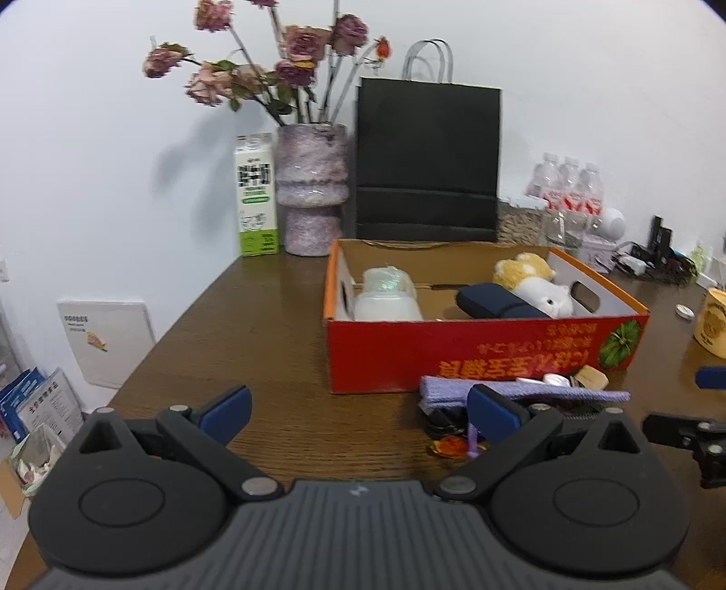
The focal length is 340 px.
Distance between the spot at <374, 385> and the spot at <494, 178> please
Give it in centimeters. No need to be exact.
They're about 46 cm apart.
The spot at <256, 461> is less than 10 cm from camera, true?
no
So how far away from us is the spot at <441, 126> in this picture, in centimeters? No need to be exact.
52 cm, roughly.
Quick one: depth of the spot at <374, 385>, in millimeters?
272 mm or so.
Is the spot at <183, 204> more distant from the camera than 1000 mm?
no
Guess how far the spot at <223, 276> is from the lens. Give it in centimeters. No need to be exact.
53 cm.
